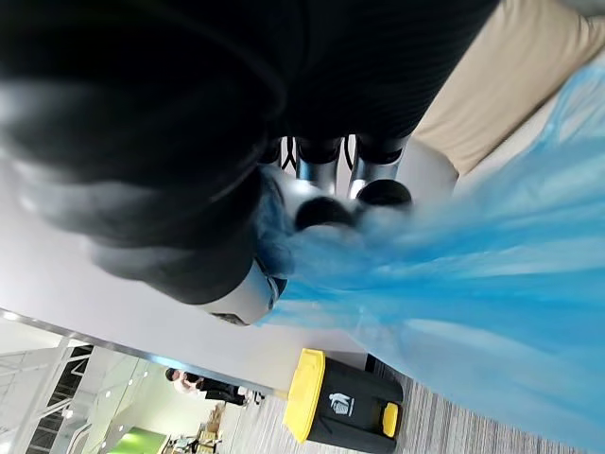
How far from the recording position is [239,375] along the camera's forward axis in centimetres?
132.5

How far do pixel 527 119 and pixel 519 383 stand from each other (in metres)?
0.623

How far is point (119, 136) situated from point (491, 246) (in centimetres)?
17.3

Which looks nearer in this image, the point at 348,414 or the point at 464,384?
the point at 464,384

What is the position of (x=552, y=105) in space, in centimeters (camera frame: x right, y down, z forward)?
(45.1, -23.5, 49.0)

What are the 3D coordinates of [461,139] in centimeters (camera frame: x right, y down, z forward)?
(37.4, -22.4, 63.6)

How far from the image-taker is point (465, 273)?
0.138m

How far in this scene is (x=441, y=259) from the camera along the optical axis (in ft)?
0.450

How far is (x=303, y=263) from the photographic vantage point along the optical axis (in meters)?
0.120

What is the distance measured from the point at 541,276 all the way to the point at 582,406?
66 mm

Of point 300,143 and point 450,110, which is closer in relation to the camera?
point 300,143

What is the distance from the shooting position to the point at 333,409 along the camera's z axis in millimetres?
1091

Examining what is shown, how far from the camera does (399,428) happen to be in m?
1.136

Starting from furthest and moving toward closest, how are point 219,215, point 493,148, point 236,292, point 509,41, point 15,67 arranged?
point 493,148, point 509,41, point 236,292, point 219,215, point 15,67

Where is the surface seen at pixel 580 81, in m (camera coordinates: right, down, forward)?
(0.453, -0.250, 0.437)

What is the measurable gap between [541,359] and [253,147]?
0.155 meters

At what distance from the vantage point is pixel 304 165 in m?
0.119

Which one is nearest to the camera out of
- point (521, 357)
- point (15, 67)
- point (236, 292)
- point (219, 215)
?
point (15, 67)

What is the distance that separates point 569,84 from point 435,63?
63.5 cm

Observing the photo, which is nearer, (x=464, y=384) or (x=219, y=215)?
(x=219, y=215)

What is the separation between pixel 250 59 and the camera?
0.045 m

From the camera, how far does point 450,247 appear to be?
0.136m

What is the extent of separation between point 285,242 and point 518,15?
622mm
